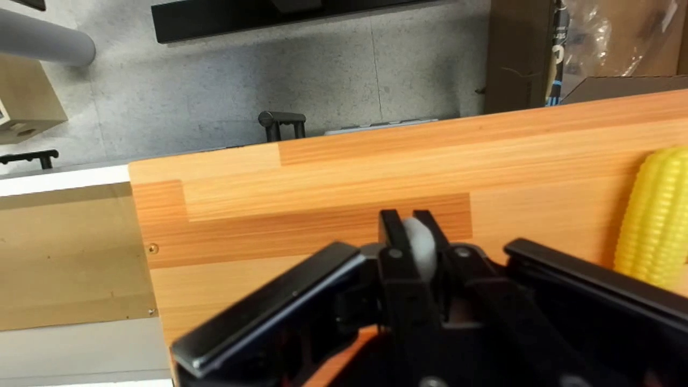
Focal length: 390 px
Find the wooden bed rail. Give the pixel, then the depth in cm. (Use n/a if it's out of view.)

n/a

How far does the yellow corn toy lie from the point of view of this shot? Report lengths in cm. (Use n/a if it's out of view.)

21.3

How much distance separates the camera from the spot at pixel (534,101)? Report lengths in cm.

43.4

